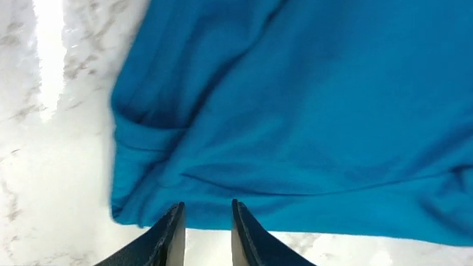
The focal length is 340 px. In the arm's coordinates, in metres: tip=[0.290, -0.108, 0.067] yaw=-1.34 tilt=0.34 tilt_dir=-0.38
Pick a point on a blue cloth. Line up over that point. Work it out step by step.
Blue cloth: pixel (306, 88)
Going straight down, the gripper lands at: (190, 154)
Error right in the picture ≈ 0.066 m
Error up in the picture ≈ 0.031 m
Picture right, in the arm's axes = (cos(yaw), sin(yaw)) = (cos(-1.34), sin(-1.34)) = (0.229, -0.973)
Picture up, in the arm's axes = (-sin(yaw), cos(yaw)) = (0.973, 0.229)
Move = error right × picture right + error up × picture up = 0.066 × (0.229, -0.973) + 0.031 × (0.973, 0.229) = (0.045, -0.057) m
Target = tip + move = (0.290, -0.108) + (0.045, -0.057) = (0.335, -0.165) m
Length of the move = √(0.045² + (-0.057)²) = 0.073 m
Lined up before moving (within 0.02 m)? 0.073 ≥ 0.02, so no
